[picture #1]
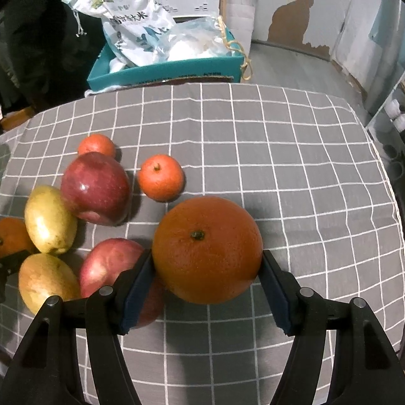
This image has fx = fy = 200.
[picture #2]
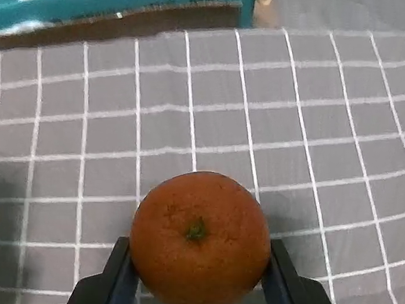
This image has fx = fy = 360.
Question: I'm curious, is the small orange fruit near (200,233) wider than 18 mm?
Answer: Yes.

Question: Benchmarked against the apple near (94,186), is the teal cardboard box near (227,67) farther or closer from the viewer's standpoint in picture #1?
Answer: Farther.

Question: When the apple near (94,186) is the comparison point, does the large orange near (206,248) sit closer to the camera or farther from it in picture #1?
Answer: Closer.

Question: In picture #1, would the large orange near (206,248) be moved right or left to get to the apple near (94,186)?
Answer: Left.

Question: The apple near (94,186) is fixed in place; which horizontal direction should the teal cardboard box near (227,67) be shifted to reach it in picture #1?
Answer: Left.

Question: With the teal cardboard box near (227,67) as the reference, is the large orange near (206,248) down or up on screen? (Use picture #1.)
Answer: Down.

